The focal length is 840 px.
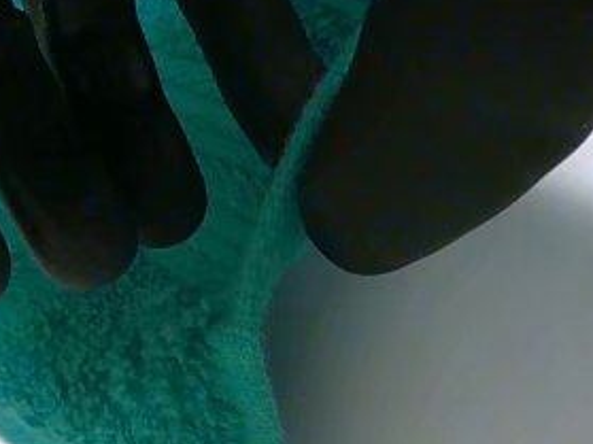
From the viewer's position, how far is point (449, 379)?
20.4cm

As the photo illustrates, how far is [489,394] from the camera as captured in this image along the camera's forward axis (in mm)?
200

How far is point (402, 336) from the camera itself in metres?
0.211

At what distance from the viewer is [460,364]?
20.5 cm

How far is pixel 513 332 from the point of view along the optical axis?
205 millimetres

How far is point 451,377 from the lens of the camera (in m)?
0.204

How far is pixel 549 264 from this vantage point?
210mm

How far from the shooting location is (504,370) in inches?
7.95

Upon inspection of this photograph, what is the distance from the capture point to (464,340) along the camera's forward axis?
20.7 centimetres
